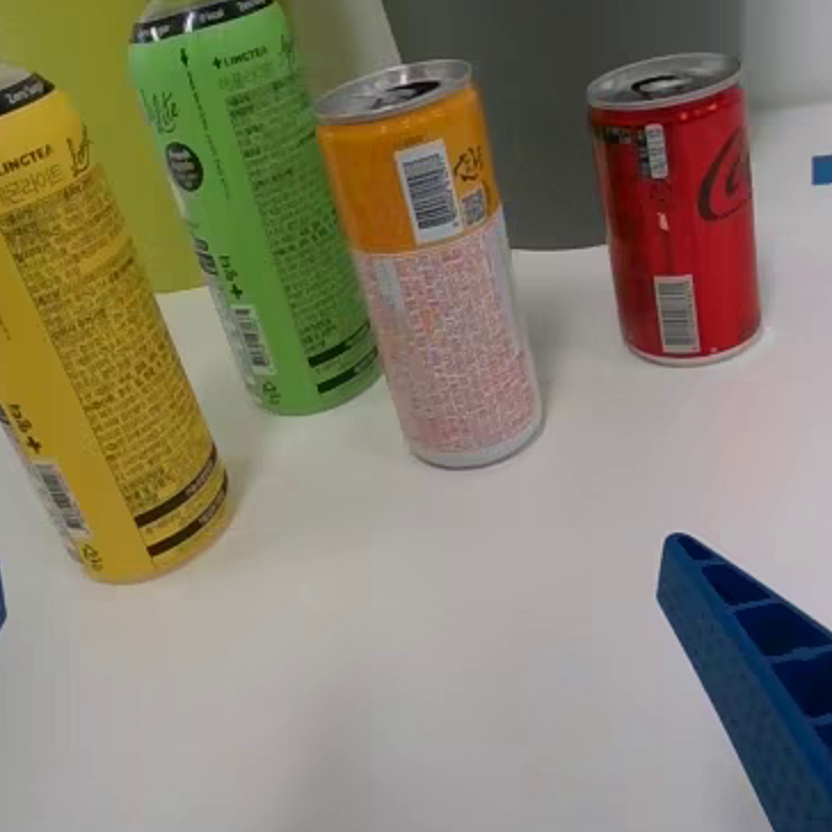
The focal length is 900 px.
From end to end, how long is the red can? In centimeters, please.
11.3 centimeters
